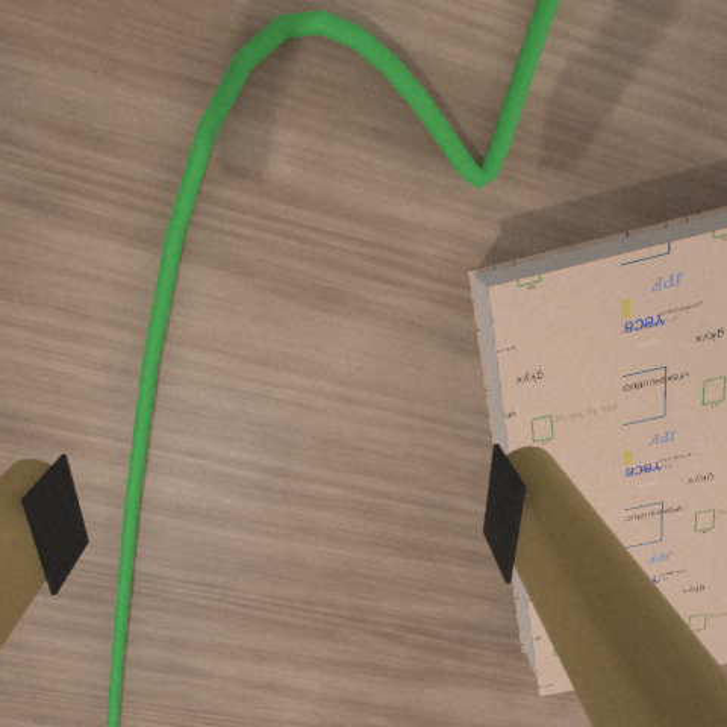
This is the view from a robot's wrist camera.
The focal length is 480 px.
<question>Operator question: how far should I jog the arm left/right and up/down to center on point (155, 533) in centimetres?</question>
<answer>6.9 to the left, 9.1 down</answer>
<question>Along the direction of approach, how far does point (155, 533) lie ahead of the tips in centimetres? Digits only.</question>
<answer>9.1</answer>
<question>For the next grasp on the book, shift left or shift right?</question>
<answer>right</answer>
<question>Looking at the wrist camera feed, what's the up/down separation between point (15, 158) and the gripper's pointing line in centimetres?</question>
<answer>6.9 up</answer>
